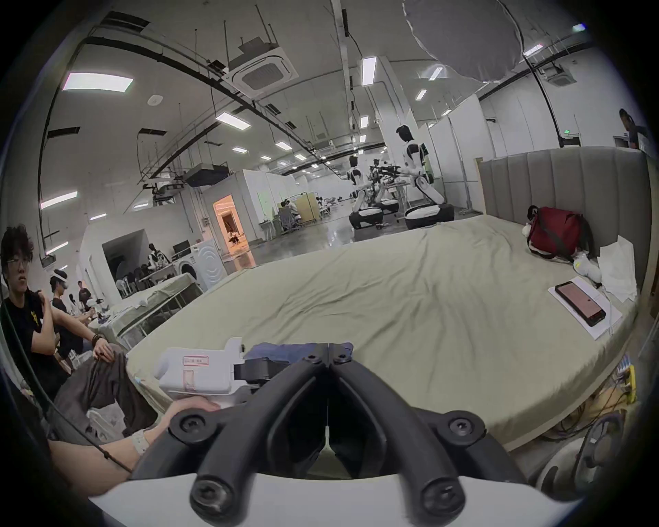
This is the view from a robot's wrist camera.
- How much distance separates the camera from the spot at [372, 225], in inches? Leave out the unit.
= 156.7
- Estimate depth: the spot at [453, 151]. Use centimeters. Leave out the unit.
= 267.9
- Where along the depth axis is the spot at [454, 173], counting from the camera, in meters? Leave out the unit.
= 2.949
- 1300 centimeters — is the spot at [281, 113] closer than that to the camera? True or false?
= true
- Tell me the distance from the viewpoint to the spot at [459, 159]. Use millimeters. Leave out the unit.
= 2577
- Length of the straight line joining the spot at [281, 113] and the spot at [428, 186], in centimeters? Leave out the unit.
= 724.3
